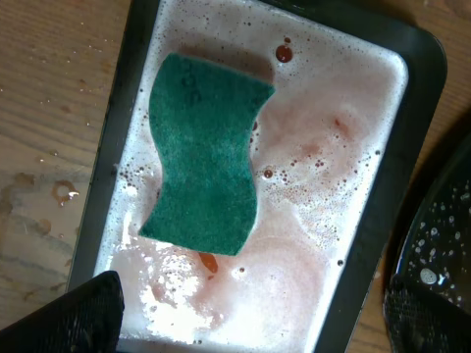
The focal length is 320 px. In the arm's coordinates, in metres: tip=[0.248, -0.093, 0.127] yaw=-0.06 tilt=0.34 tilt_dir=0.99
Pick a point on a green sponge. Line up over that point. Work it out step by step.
Green sponge: at (207, 99)
Where the gripper would land: (221, 197)
Offset right in the image ≈ -0.009 m
Offset up in the image ≈ 0.064 m
Image right, in the arm's axes = (cos(yaw), sin(yaw)) = (cos(-0.06), sin(-0.06)) = (0.998, -0.060)
Image up, in the arm's axes = (-sin(yaw), cos(yaw)) = (0.060, 0.998)
Move = offset right · image right + offset up · image up = -0.009 · (0.998, -0.060) + 0.064 · (0.060, 0.998) = (-0.005, 0.064) m
New position = tip + move = (0.248, -0.093) + (-0.005, 0.064) = (0.243, -0.029) m
Length of the move = √((-0.005)² + 0.064²) = 0.064 m
Lined up before moving (within 0.02 m)? 0.064 ≥ 0.02, so no
